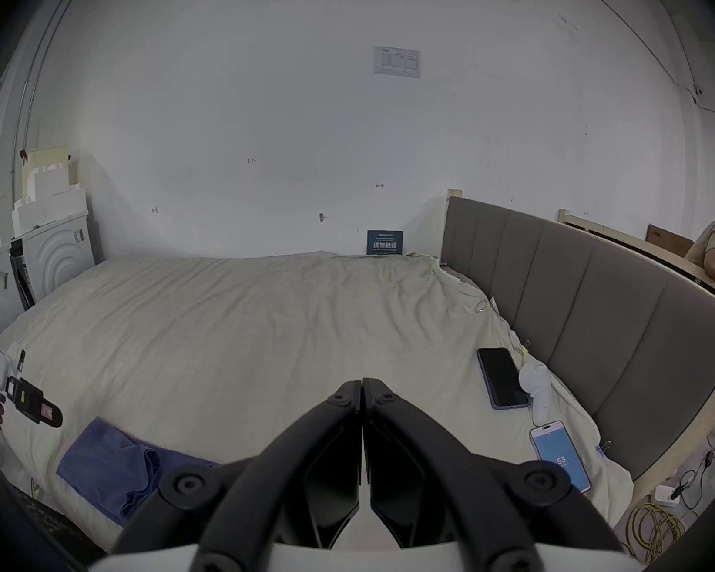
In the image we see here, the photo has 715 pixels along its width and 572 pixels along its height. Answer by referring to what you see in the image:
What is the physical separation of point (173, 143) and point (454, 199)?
144.5 cm

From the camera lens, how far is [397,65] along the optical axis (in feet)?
2.784

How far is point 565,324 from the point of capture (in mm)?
374

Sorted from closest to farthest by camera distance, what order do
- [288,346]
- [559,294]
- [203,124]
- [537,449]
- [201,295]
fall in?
[537,449] < [559,294] < [288,346] < [201,295] < [203,124]

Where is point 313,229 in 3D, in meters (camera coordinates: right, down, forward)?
(-0.215, -0.273, 1.173)

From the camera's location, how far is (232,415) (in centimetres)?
36.2

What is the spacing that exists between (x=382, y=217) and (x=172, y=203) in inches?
44.95

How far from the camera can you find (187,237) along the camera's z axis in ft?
3.731

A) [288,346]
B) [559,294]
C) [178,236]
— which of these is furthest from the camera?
[178,236]

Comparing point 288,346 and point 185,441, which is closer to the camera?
point 185,441

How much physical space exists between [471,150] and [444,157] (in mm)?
154

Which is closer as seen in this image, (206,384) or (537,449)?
(537,449)

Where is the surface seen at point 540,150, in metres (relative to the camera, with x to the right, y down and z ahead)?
(1.047, -0.765, 1.013)

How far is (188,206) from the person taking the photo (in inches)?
42.27

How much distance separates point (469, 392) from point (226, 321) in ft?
1.996

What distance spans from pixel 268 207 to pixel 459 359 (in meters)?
1.049

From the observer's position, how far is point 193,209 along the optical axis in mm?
1082

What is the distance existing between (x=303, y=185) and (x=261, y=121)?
38.5cm

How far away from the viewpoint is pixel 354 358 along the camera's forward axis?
51.4 cm

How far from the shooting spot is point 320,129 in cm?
97.9

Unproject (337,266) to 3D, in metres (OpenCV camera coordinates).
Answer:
(-0.083, -0.079, 1.013)

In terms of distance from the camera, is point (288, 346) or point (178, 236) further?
point (178, 236)

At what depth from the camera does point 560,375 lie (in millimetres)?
369
